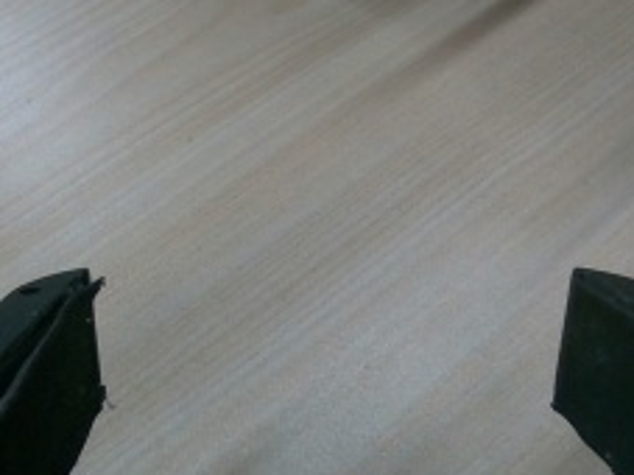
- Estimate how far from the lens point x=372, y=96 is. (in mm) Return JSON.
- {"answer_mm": 190}
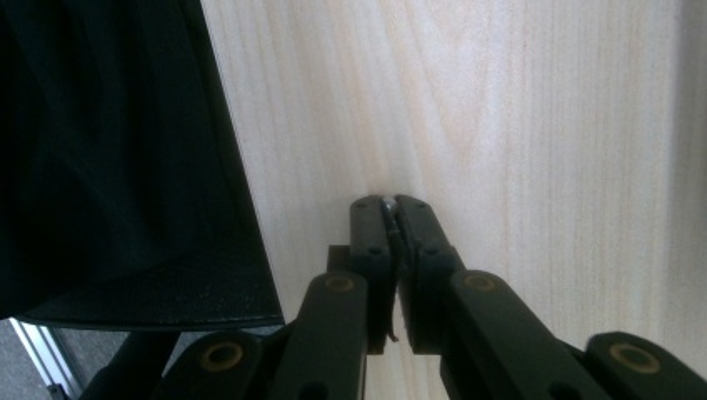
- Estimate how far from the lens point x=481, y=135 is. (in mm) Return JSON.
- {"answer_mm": 101}
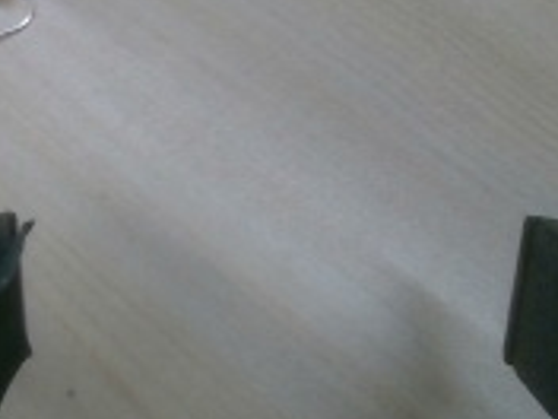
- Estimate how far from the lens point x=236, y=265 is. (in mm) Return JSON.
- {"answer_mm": 125}
